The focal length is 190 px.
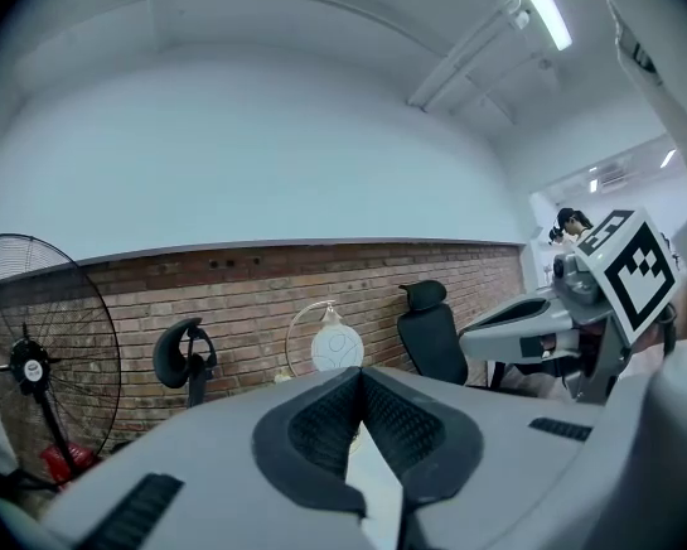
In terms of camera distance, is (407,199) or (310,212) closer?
(310,212)

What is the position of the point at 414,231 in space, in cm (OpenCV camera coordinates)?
(40.6, -25.4, 103.2)

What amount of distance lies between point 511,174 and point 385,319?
2.863 metres

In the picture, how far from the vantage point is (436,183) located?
1.202 m

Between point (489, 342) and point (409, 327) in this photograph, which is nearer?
point (489, 342)

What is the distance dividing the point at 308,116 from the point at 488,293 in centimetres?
200.9

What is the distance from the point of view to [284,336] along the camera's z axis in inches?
32.32

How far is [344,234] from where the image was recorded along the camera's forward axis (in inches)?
33.86

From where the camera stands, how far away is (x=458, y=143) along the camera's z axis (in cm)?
149.9

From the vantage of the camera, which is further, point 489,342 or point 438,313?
point 438,313

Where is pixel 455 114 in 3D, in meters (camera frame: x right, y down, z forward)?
(1.320, -1.977, 1.650)

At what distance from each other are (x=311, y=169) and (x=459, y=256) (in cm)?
127.7

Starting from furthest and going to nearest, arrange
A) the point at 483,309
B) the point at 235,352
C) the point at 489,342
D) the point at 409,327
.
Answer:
the point at 483,309, the point at 409,327, the point at 235,352, the point at 489,342

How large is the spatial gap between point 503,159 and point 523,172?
1.191 ft

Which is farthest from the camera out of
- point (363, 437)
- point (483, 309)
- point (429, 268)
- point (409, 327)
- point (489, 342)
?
point (483, 309)

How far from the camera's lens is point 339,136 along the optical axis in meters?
0.936

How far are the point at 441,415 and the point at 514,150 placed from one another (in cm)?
346.1

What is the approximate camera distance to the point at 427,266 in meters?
1.219

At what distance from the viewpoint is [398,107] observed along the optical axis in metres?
1.215

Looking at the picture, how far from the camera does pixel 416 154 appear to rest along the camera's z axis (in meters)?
1.173

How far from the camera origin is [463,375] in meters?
0.903

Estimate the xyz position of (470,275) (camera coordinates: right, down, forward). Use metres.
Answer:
(1.084, 0.006, 1.412)

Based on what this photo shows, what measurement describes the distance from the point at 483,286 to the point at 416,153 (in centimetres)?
129.9
